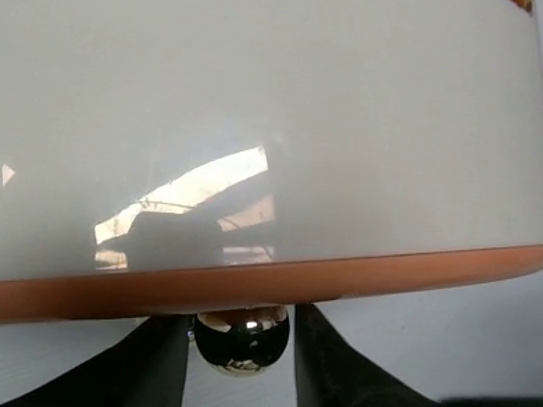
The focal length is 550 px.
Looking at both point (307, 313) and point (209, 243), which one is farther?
point (307, 313)

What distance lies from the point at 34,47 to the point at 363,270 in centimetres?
6.5

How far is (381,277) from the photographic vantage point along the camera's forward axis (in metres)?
0.099

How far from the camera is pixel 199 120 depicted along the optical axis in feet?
0.293

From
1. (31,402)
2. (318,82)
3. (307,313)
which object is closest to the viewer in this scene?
(31,402)

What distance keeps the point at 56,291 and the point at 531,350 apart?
41.7 cm

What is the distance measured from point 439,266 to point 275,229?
3.6 cm

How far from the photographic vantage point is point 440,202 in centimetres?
10.8

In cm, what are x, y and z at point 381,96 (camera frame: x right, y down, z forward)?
(2.0, -2.0, 10.4)

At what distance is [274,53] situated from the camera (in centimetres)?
9.5

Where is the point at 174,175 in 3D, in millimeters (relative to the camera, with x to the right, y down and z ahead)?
(-15, -4, 87)

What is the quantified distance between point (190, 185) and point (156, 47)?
2.3 cm

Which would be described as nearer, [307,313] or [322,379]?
[322,379]

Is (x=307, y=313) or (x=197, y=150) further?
(x=307, y=313)

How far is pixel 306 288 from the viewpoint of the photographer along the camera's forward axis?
94mm

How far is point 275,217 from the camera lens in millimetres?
91

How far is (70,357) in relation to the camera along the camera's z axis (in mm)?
308

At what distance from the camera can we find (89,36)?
8.7 cm

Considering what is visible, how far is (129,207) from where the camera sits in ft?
0.280

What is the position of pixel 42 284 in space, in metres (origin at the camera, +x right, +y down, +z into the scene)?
(-0.036, 0.013, 0.083)

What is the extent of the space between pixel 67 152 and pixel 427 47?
71mm

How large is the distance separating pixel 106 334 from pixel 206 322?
0.209 meters

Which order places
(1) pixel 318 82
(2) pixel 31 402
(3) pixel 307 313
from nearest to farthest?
1. (2) pixel 31 402
2. (1) pixel 318 82
3. (3) pixel 307 313
